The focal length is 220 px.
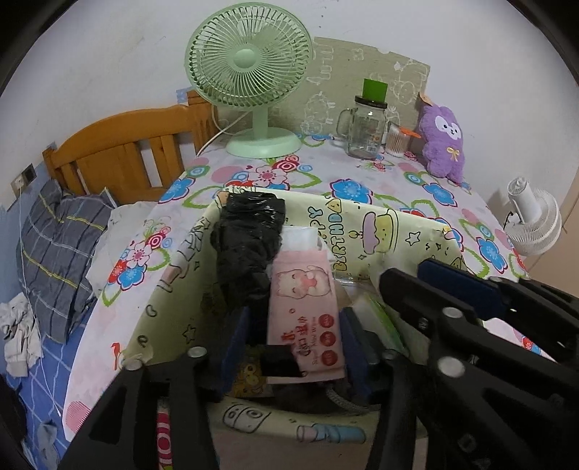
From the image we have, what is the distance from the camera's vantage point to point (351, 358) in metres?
0.083

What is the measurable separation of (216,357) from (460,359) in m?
0.082

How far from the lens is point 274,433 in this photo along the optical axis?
0.210 feet

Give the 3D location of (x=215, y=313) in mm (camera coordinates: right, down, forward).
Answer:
(-59, 47, 161)

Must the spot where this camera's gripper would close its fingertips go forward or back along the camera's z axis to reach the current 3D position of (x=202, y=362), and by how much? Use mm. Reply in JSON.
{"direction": "back", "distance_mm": 58}

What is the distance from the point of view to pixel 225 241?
139mm

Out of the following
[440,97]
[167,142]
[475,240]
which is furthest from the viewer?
[167,142]

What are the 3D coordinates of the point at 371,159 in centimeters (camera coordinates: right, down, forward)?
(18.3, -21.4, 45.9)

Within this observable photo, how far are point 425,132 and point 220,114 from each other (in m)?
0.554

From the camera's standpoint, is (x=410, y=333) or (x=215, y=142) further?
(x=215, y=142)

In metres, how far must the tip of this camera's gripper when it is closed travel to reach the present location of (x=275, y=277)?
0.023

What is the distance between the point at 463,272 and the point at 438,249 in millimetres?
82

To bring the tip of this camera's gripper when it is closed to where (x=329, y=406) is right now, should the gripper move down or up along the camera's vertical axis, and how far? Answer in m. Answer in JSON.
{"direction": "down", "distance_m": 0.052}

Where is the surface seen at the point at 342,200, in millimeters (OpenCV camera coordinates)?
(38, -40, 164)

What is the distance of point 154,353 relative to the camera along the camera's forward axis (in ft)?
0.300

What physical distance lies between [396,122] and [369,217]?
1.735ft

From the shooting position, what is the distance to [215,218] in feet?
0.510

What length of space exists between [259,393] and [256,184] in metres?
0.314

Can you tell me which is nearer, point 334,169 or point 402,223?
point 402,223

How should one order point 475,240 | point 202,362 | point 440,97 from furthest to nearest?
point 440,97 → point 475,240 → point 202,362

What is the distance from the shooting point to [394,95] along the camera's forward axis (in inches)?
17.27

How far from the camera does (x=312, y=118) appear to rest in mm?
522

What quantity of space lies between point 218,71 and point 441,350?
0.419 meters

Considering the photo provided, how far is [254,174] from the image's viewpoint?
1.258 ft

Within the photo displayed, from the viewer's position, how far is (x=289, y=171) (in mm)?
396

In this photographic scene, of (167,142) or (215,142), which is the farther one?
(167,142)

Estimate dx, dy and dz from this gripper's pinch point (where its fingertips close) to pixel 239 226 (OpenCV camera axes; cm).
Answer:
(-3.4, -5.2, 1.2)
